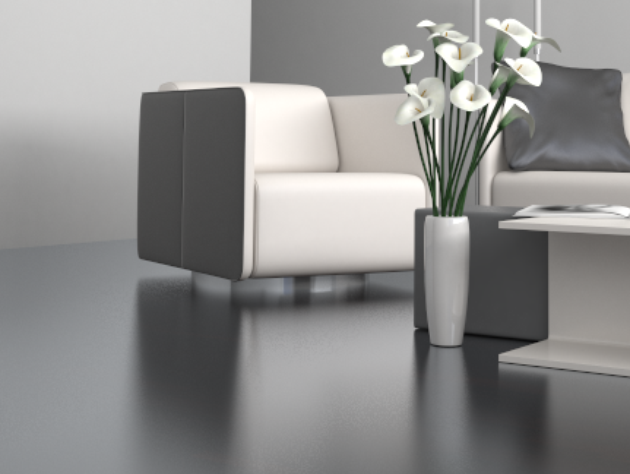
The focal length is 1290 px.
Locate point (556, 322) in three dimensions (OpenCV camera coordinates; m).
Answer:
(0.59, 0.20, 3.21)

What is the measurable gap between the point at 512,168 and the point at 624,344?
1.89m

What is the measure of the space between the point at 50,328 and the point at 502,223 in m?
1.23

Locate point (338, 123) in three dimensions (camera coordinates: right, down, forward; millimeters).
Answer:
(89, -430, 4894)

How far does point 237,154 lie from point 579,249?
1.30 m

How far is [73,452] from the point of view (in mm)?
2118

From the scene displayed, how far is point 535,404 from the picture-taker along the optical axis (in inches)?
99.7

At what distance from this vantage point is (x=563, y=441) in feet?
7.34

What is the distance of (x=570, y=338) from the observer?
3196 mm

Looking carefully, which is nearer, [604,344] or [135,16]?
[604,344]

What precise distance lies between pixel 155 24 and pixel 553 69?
2.19m

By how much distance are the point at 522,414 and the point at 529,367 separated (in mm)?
496

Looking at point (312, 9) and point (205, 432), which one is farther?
point (312, 9)

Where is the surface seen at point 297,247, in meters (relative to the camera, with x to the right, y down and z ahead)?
(-0.06, 0.03, 4.16)

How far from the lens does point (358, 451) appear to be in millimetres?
2150

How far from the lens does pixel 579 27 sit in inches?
289

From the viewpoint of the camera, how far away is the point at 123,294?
4.14 metres

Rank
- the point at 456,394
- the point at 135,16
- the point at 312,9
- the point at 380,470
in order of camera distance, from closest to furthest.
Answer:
1. the point at 380,470
2. the point at 456,394
3. the point at 135,16
4. the point at 312,9

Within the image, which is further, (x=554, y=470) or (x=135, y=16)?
(x=135, y=16)

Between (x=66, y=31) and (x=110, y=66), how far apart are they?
0.33m

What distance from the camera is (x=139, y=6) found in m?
6.27

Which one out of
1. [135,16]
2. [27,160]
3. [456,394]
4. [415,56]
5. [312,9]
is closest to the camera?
[456,394]

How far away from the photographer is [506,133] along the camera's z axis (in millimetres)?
5019
